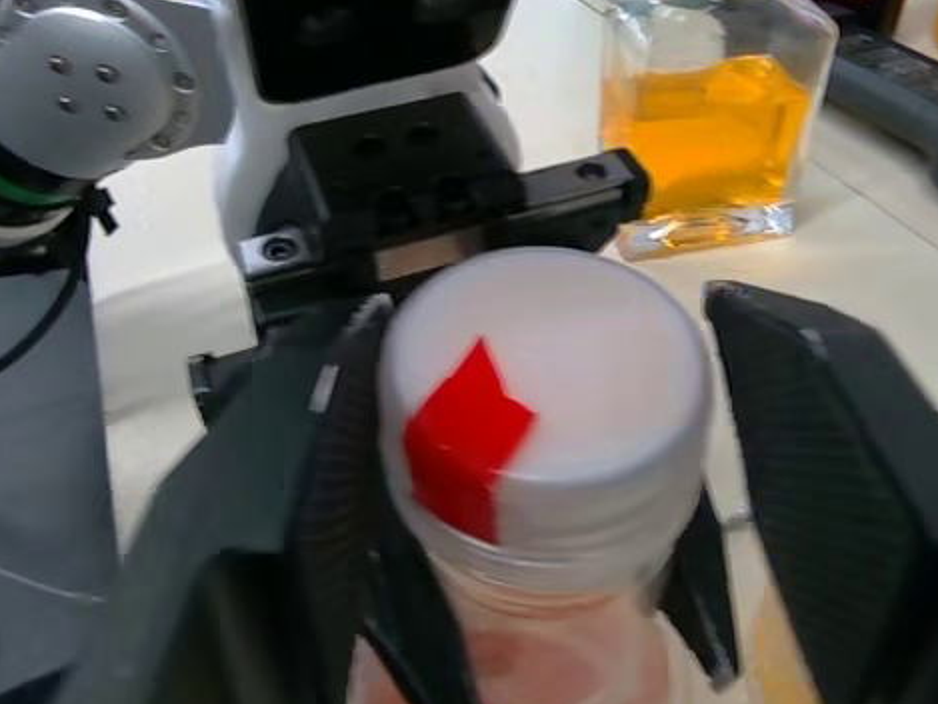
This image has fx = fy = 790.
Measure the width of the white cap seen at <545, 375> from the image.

About 38 mm

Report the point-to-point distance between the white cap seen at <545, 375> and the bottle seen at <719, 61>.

About 289 mm

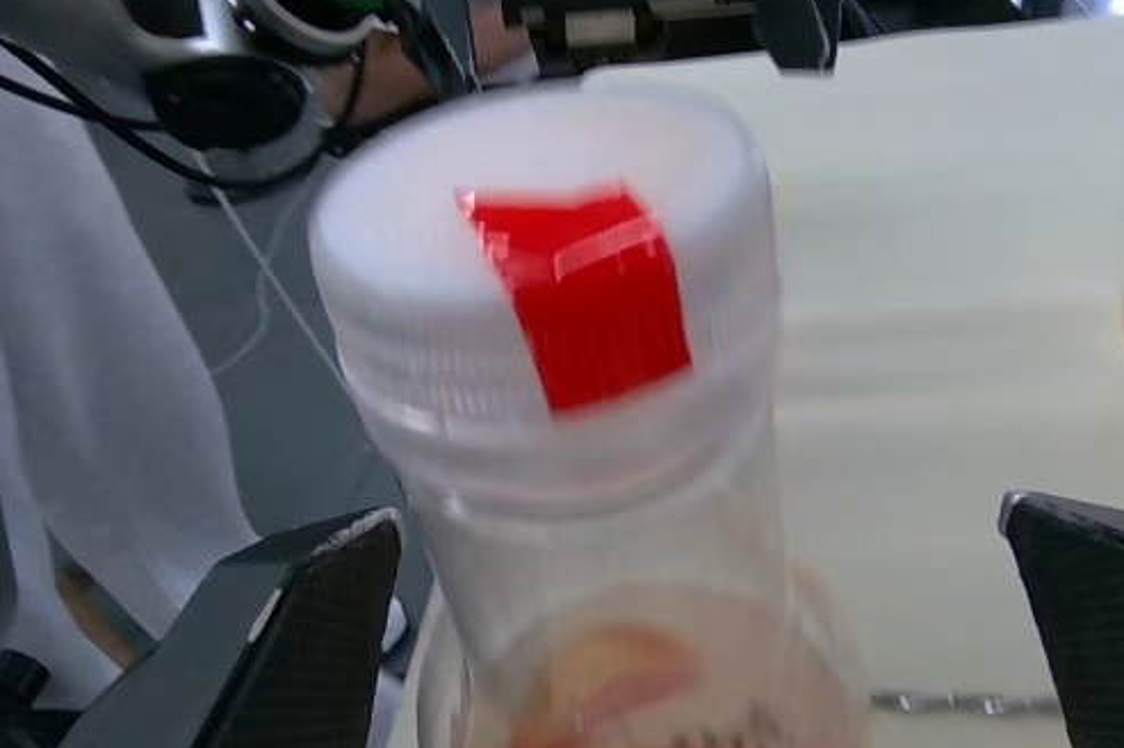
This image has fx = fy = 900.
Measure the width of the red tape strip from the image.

About 11 mm

